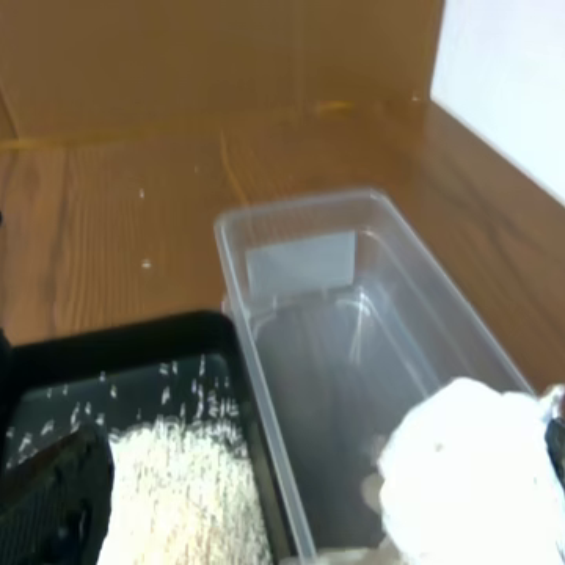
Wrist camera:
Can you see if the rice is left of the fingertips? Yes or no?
Yes.
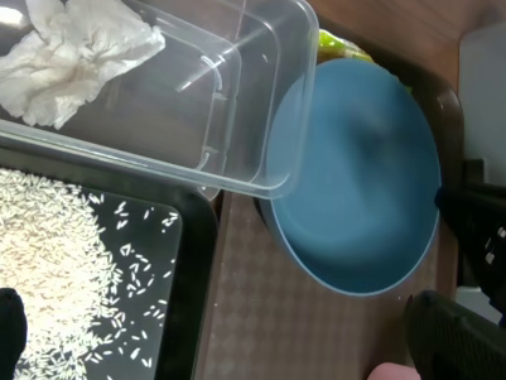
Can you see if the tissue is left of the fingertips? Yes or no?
Yes.
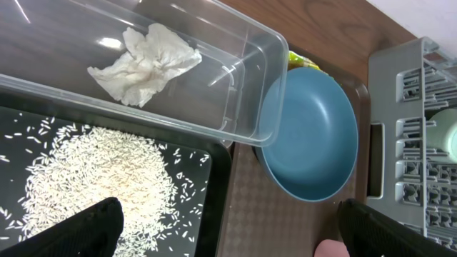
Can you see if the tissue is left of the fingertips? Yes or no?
Yes.
